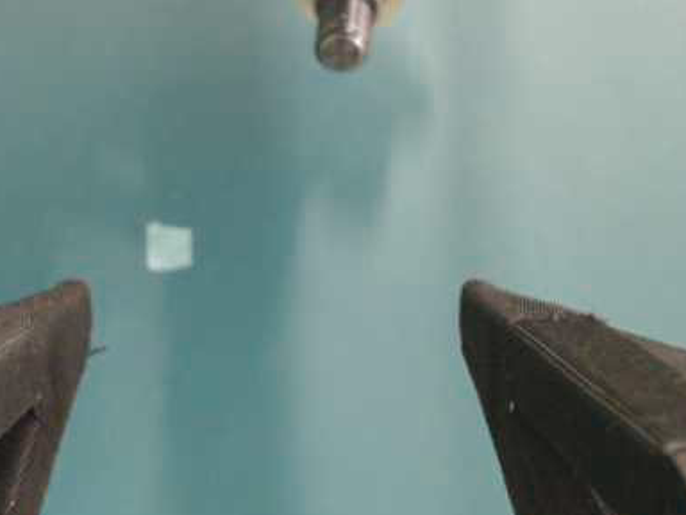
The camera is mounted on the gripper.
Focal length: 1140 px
What's the length of the vector from the spot at column 411, row 238 to the spot at column 174, row 367 (cm)? Number only. Answer: 7.0
Work out which of the spot at column 533, row 27 and the spot at column 277, row 351 is closer to the camera. Answer: spot at column 277, row 351
When you look at this photo, can you tell me which of the two, the spot at column 631, row 490 or the spot at column 411, row 238, is positioned farther away from the camera that took it? Answer: spot at column 411, row 238
